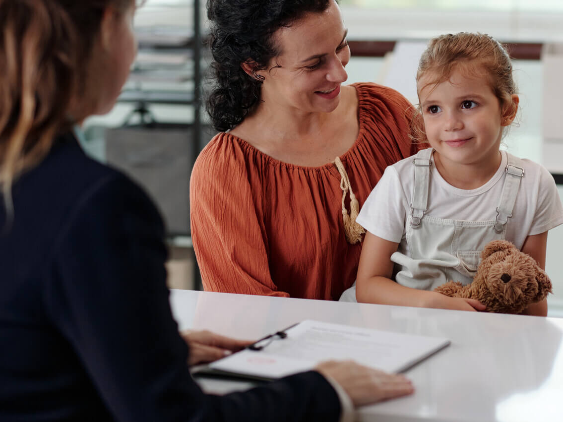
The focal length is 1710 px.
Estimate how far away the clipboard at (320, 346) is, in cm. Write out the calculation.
Edge pixels: (224, 357), (450, 344)
Real span ≈ 26.1 cm
Apparent span = √((450 − 224)² + (357 − 344)²) = 226 px
Depth = focal length × real span ÷ apparent span = 1710 × 26.1 ÷ 226 = 197.5 cm
